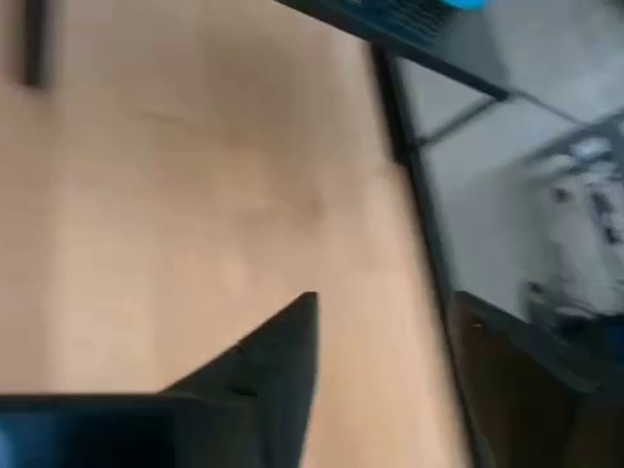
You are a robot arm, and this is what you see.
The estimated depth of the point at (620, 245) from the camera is 238 cm.
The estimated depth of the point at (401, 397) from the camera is 34 cm.
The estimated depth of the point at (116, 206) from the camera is 26 cm.
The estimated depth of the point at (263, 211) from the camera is 32 cm.
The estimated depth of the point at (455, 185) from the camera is 206 cm.
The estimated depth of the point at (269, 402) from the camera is 6 cm.
